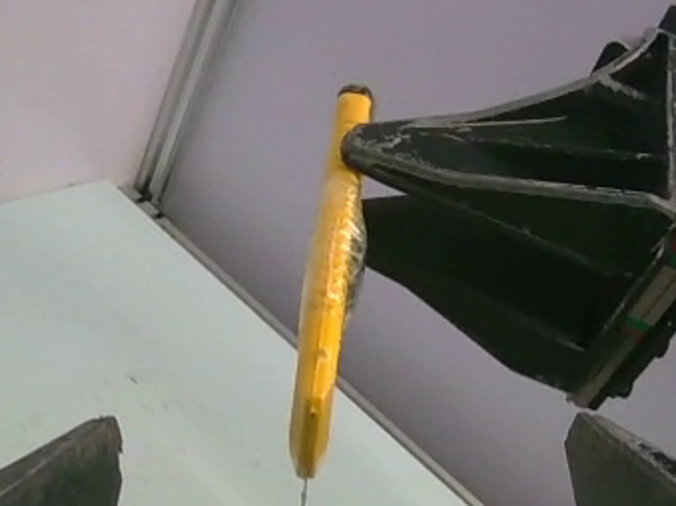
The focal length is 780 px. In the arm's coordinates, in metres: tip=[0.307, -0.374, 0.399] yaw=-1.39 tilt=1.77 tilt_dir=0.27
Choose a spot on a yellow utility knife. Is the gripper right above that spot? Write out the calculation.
Yellow utility knife: pixel (328, 305)
Going straight down, the gripper lands at: (339, 417)
Error right in the picture ≈ -0.007 m
Error up in the picture ≈ 0.024 m
Picture right, in the arm's axes = (cos(yaw), sin(yaw)) = (cos(-1.39), sin(-1.39)) = (0.180, -0.984)
Picture up, in the arm's axes = (-sin(yaw), cos(yaw)) = (0.984, 0.180)
Move = error right * picture right + error up * picture up = -0.007 * (0.180, -0.984) + 0.024 * (0.984, 0.180) = (0.022, 0.011) m
Target = tip + move = (0.307, -0.374) + (0.022, 0.011) = (0.329, -0.363) m
Distance to move = sqrt(0.022^2 + 0.011^2) = 0.025 m
Lined up (within 0.02 m)? 0.025 >= 0.02, so no
